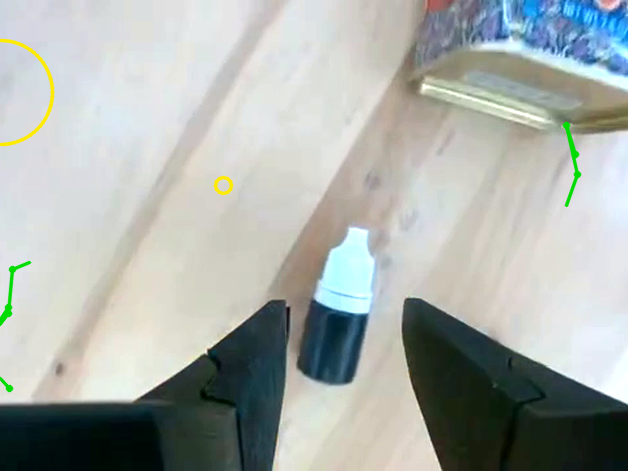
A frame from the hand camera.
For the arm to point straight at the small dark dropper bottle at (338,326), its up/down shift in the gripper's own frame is 1.3 cm down.
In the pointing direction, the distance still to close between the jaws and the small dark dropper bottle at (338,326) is 1.5 cm.
